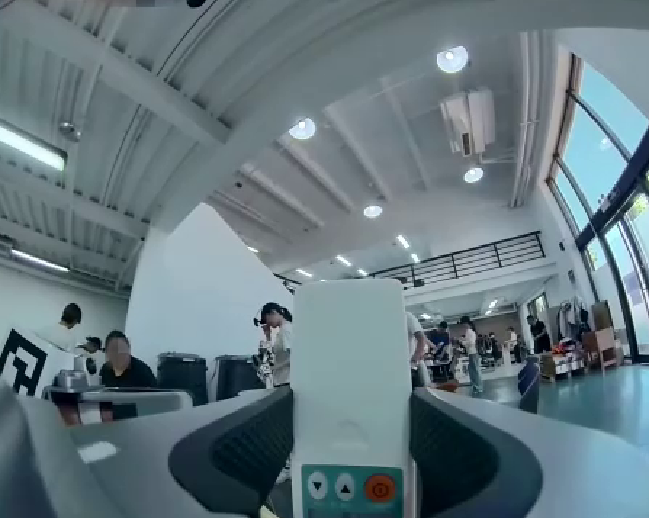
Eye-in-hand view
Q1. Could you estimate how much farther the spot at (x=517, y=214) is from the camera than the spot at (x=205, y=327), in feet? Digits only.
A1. 5.8

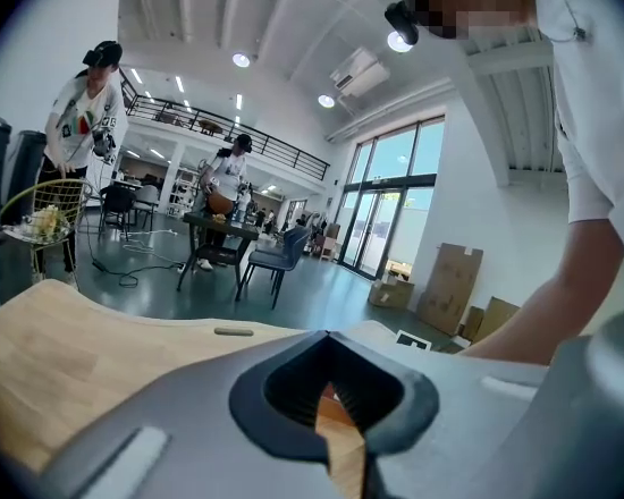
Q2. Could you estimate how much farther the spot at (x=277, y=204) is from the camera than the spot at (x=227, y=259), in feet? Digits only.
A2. 20.8

